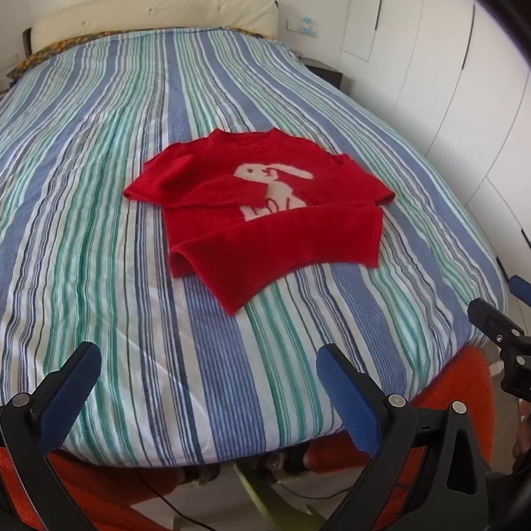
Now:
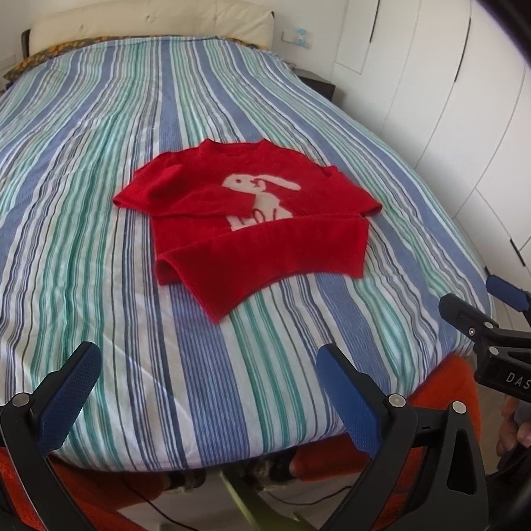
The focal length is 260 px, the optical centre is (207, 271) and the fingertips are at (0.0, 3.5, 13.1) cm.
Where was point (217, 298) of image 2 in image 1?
[232, 290]
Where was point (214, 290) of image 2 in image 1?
[229, 282]
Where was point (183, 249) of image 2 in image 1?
[196, 241]
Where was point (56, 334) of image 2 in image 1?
[68, 330]
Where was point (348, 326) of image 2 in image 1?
[364, 317]
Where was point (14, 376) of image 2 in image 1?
[26, 375]
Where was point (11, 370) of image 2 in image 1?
[23, 369]
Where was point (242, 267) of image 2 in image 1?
[257, 258]
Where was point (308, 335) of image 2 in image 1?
[324, 327]
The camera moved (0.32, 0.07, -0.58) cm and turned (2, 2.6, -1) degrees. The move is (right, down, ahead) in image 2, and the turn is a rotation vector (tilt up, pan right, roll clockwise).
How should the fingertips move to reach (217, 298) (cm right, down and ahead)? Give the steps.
In image 1: (232, 290)
Lens distortion: small
With the camera's turn undone = (232, 290) rotated by (-2, -2.6, 1) degrees = (220, 299)
Parallax in x = 220 - 217 = 3 px, too small to triangulate
Depth ≈ 31.1 cm
Right of the camera = (x - centre x) · depth / focal length = (217 - 207) · 31.1 / 260 = 1.2 cm
Down from the camera = (y - centre y) · depth / focal length = (298 - 271) · 31.1 / 260 = 3.2 cm
Offset = (right, down, depth) - fingertips = (1.2, 3.2, 31.1) - (0.0, 3.5, 13.1) = (1.2, -0.3, 18.0) cm
Would closing now pinch that exact spot? no
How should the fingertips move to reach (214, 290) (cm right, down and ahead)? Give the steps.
In image 1: (229, 282)
Lens distortion: small
With the camera's turn undone = (229, 282) rotated by (-2, -2.6, 1) degrees = (217, 291)
Parallax in x = 217 - 214 = 3 px, too small to triangulate
Depth ≈ 31.4 cm
Right of the camera = (x - centre x) · depth / focal length = (214 - 207) · 31.4 / 260 = 0.8 cm
Down from the camera = (y - centre y) · depth / focal length = (290 - 271) · 31.4 / 260 = 2.3 cm
Offset = (right, down, depth) - fingertips = (0.8, 2.3, 31.4) - (0.0, 3.5, 13.1) = (0.8, -1.2, 18.3) cm
Would closing now pinch that exact spot? no
